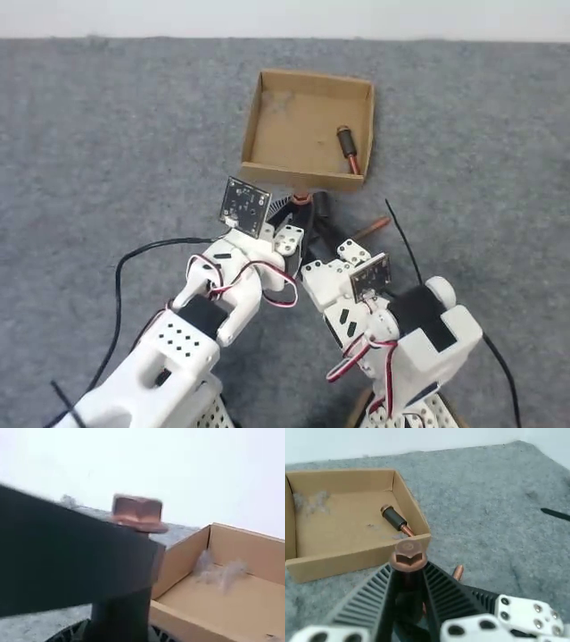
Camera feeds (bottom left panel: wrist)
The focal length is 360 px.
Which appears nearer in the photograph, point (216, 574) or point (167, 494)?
point (216, 574)

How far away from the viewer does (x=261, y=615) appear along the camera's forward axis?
286 mm

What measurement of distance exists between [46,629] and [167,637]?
17.8cm

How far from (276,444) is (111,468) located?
0.223m

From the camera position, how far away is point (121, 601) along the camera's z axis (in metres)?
0.111

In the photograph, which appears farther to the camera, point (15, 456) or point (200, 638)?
point (15, 456)

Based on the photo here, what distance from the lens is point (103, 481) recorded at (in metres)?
0.535

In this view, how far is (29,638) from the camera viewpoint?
260 millimetres

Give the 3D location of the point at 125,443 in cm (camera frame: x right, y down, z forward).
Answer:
(-2.2, -12.3, 49.8)

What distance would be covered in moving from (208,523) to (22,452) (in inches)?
13.01

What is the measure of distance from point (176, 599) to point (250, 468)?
0.198 meters

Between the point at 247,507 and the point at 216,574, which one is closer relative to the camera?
the point at 216,574

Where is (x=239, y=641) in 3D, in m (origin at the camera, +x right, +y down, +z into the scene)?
(0.052, 0.057, 0.192)

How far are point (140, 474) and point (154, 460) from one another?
3.0 cm

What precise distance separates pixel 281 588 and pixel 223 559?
60mm

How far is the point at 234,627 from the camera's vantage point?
271mm

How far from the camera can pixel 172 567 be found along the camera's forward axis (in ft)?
1.054

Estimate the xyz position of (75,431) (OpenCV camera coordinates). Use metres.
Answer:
(-0.096, -0.149, 0.534)

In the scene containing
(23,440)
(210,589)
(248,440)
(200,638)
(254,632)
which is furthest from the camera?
(23,440)

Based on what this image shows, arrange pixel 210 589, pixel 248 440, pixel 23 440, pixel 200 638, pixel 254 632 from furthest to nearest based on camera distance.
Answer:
pixel 23 440 > pixel 248 440 > pixel 210 589 > pixel 254 632 > pixel 200 638

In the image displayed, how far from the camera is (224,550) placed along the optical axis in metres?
0.351

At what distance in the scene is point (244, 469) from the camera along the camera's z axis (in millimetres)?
429

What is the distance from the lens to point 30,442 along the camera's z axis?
1.921 ft
